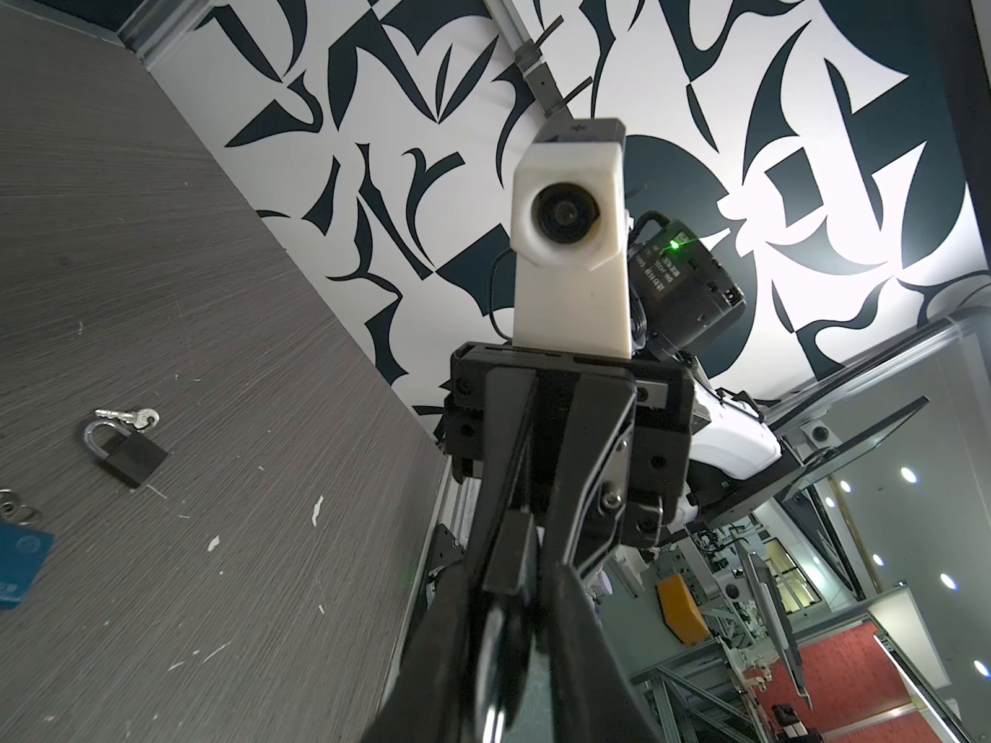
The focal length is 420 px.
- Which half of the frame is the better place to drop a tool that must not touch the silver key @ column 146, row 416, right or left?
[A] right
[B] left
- A
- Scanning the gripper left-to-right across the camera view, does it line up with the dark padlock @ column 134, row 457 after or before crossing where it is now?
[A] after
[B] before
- B
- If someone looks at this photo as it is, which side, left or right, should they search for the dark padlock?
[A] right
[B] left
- B
